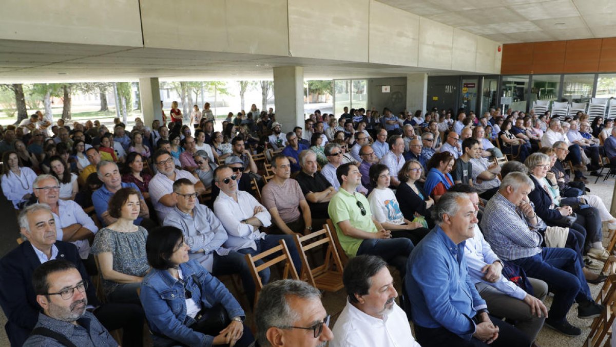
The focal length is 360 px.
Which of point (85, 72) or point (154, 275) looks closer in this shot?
point (154, 275)

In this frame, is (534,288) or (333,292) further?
(333,292)

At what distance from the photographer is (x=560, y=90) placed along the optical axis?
1422 centimetres

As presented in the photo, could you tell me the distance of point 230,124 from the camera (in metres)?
10.1

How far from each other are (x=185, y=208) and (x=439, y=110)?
15518 millimetres

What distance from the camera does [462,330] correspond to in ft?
7.03

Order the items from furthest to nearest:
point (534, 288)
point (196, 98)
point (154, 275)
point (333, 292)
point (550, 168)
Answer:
1. point (196, 98)
2. point (550, 168)
3. point (333, 292)
4. point (534, 288)
5. point (154, 275)

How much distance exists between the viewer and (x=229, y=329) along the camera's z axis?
2.21m

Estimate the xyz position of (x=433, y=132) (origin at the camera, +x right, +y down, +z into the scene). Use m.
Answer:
(3.08, -1.00, 8.93)

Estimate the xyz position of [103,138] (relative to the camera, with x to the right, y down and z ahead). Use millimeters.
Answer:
(-3831, -663, 6812)

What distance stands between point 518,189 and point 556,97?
1424 cm

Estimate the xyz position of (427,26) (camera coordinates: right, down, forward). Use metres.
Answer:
(3.20, -3.91, 9.73)

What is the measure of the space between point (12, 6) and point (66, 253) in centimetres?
253

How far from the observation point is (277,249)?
2.99 m

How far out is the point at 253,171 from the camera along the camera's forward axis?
241 inches

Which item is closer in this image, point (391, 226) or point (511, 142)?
point (391, 226)

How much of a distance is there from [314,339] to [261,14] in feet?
17.3

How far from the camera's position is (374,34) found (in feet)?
25.9

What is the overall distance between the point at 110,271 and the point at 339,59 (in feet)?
19.2

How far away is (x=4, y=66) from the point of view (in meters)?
7.23

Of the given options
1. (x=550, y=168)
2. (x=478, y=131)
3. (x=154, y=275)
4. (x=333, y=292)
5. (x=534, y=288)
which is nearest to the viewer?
(x=154, y=275)

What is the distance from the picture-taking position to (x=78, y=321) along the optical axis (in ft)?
6.24

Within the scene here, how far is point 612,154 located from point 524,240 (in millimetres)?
6813
